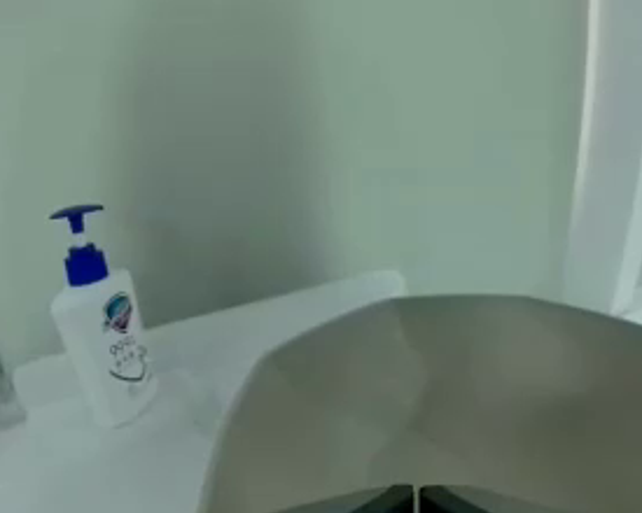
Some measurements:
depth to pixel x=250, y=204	0.498 m
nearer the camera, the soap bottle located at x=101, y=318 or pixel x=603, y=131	The soap bottle located at x=101, y=318
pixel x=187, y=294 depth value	0.484 m
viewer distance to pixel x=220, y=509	0.114 m
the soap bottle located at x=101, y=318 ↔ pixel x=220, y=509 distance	0.193 m
